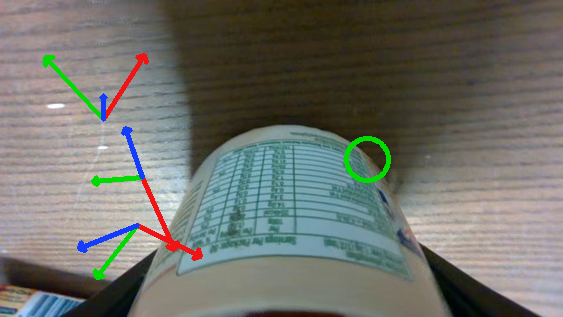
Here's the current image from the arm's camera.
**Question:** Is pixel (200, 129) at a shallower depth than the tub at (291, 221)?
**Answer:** No

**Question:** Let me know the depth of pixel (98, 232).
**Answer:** Depth: 0.122 m.

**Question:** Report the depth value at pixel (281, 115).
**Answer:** The depth is 0.086 m.

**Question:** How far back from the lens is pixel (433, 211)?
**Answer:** Depth: 0.104 m.

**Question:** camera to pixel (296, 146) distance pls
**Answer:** 0.076 m, roughly.

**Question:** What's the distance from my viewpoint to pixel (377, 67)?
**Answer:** Close to 0.076 m.

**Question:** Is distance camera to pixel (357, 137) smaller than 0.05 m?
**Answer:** No

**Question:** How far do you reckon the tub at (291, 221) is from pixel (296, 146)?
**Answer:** Around 0.024 m.

